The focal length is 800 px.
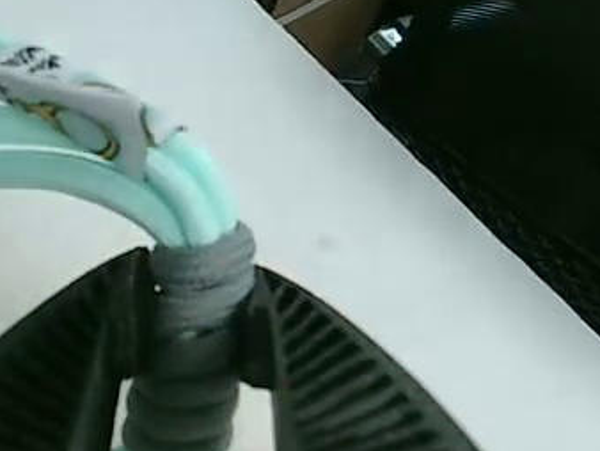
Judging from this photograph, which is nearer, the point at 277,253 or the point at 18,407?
the point at 18,407

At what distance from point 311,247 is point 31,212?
0.583 ft

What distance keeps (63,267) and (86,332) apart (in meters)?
0.336

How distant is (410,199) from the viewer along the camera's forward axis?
58.0 centimetres

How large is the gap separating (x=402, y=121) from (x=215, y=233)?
75.5 centimetres

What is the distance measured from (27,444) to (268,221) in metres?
0.426

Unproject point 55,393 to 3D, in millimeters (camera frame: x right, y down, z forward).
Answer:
(-30, 21, 99)

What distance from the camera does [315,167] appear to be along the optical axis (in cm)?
55.7

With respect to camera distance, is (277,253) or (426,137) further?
(426,137)

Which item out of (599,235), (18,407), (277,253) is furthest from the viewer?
(599,235)

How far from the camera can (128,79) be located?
20.74 inches

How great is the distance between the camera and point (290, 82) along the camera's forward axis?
59.6cm

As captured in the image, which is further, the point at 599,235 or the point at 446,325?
the point at 599,235

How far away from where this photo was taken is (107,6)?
0.555 meters

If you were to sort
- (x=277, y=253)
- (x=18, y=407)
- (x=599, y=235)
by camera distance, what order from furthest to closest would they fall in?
1. (x=599, y=235)
2. (x=277, y=253)
3. (x=18, y=407)

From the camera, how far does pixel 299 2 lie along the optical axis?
5.027ft

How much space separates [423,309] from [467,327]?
0.032m

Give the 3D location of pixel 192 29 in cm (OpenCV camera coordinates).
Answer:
(-7.9, -14.6, 58.1)

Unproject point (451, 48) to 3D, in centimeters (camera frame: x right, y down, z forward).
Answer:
(14.3, -16.6, 75.5)

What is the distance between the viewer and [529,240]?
2.640 feet

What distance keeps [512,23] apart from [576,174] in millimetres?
149

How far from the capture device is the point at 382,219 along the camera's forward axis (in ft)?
1.831

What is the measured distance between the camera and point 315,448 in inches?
3.62
